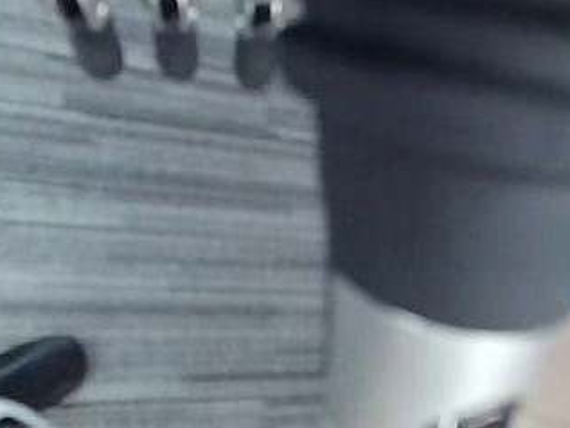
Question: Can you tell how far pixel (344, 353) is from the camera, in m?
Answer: 0.062 m or so.

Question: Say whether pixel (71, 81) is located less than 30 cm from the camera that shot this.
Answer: no

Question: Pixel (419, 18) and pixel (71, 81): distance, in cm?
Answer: approx 60.0 cm

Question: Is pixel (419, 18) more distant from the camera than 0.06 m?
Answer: no

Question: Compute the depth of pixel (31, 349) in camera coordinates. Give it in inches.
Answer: Pixel (31, 349) sits about 20.1 in away.

